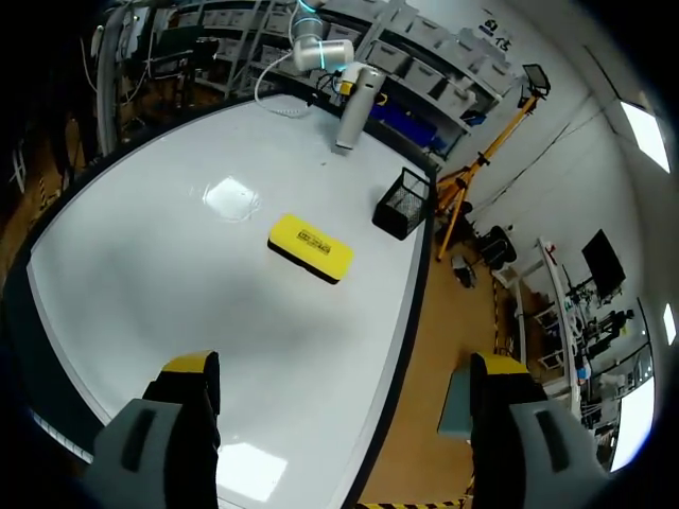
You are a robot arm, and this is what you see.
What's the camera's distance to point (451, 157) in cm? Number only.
185.2
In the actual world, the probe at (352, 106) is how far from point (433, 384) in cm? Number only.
142.1
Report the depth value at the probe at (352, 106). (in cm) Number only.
36.6
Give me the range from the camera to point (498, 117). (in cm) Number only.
152.2
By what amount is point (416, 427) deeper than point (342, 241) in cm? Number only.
59.8
